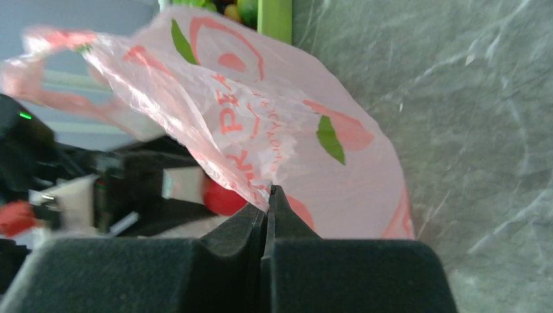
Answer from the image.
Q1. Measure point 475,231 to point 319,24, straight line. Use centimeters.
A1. Best guess: 31.2 cm.

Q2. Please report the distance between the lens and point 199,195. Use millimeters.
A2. I'd estimate 339 mm.

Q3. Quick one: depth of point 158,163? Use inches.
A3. Its depth is about 11.2 in.

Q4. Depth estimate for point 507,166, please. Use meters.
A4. 0.238 m from the camera.

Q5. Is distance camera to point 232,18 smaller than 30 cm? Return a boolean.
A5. false

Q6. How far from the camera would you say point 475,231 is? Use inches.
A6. 10.0 in from the camera.

